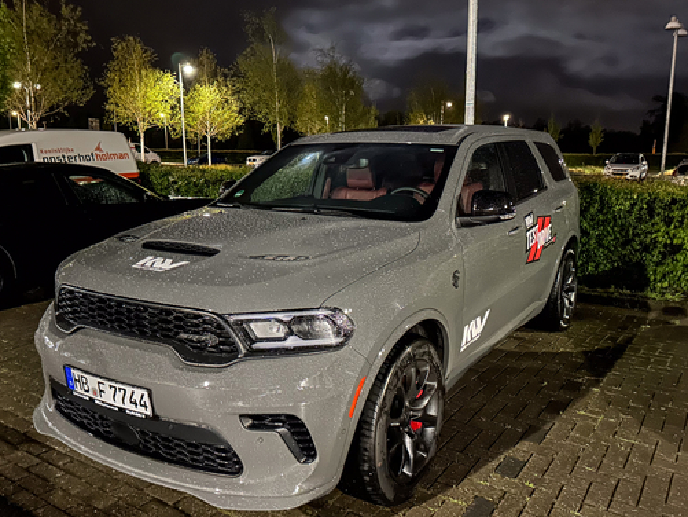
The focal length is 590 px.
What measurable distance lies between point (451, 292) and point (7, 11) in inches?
1168

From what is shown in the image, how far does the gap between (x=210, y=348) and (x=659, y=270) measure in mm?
6398

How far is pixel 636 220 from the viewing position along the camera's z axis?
7171 mm

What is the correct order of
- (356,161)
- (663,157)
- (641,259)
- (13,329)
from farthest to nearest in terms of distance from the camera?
(663,157)
(641,259)
(13,329)
(356,161)

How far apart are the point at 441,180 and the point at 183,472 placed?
2180mm

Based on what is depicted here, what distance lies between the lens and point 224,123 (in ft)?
136

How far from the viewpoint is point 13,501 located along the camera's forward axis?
10.3 feet

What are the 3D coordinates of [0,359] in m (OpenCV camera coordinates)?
(-2.95, 0.87, 5.12)

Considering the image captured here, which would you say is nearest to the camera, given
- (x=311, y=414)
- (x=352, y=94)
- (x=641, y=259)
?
(x=311, y=414)

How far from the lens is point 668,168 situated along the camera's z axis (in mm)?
52062

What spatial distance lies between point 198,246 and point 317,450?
1203 mm

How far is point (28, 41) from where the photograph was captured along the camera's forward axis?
26.8 meters

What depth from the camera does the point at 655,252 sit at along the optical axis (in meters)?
7.15

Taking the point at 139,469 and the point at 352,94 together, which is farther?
the point at 352,94

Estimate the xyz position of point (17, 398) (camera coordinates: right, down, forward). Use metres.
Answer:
(-2.40, 1.02, 4.37)

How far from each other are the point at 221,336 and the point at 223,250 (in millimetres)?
571

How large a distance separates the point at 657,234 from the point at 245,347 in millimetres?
6253

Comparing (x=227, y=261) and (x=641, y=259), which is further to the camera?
(x=641, y=259)

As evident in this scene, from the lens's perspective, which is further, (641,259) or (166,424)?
(641,259)

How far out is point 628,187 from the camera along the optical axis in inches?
288

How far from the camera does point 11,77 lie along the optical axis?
27271 mm

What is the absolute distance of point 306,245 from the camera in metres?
2.99

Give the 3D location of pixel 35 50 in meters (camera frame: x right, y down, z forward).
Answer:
(-14.12, -9.51, 26.91)
